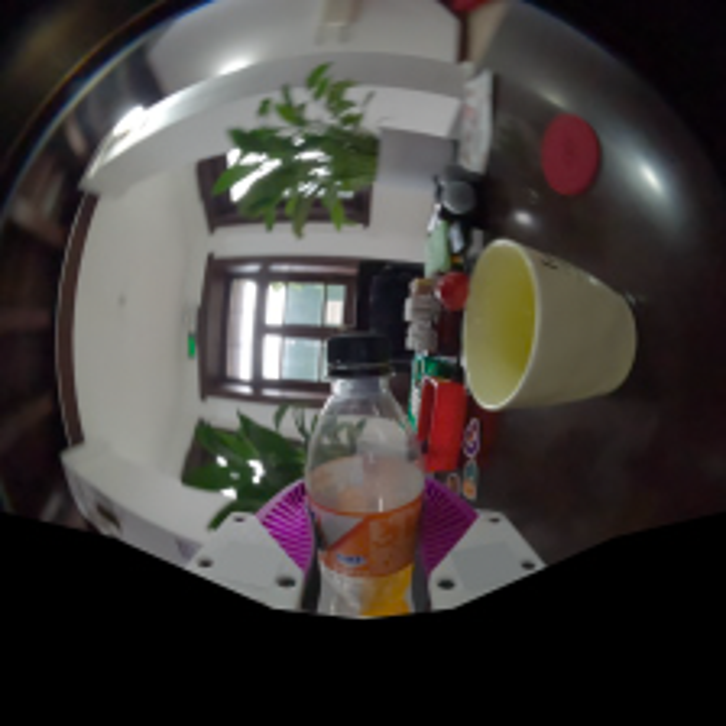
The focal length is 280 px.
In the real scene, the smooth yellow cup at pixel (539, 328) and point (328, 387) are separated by 12.4ft, point to point.
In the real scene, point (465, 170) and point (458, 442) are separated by 1.4ft, point to point.
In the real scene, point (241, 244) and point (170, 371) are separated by 6.4ft, point to point.
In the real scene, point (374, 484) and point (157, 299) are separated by 12.2ft, point to point.
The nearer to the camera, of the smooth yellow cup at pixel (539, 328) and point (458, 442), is the smooth yellow cup at pixel (539, 328).
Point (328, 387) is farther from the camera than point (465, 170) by 11.3ft.
